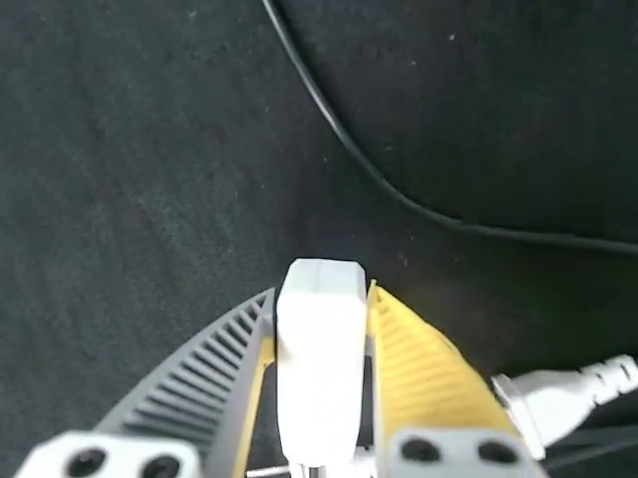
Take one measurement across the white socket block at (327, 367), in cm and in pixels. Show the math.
True span ≈ 2.2 cm
Opposite edges: (276, 367), (363, 367)
Span in pixels = 363 − 276 = 87 px
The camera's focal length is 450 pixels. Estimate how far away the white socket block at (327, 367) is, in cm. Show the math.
Distance = focal length × true span / span in pixels = 450 × 2.2 / 87 = 11.4 cm
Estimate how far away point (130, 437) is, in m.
0.08
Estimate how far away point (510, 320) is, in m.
0.12
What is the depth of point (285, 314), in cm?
10.8
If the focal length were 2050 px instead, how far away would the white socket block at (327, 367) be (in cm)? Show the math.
Distance = focal length × true span / span in pixels = 2050 × 2.2 / 87 = 51.8 cm
